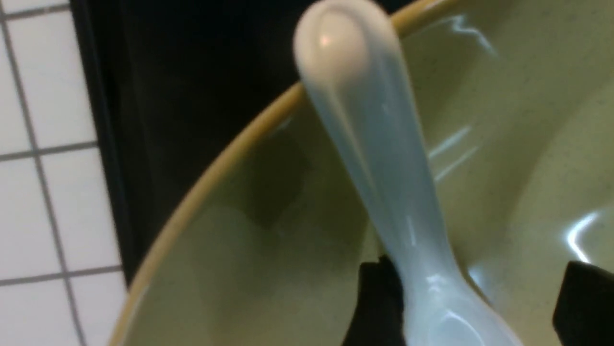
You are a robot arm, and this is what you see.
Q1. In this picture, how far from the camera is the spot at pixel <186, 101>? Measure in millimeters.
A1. 157 mm

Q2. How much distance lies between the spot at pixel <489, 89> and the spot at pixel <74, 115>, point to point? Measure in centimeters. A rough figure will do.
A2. 14 cm

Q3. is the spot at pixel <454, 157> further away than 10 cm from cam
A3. yes

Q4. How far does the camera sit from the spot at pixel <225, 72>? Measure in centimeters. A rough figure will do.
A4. 15 cm

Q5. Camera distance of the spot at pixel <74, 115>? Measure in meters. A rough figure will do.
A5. 0.16 m

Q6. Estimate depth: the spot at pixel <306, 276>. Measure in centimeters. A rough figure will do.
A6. 15 cm

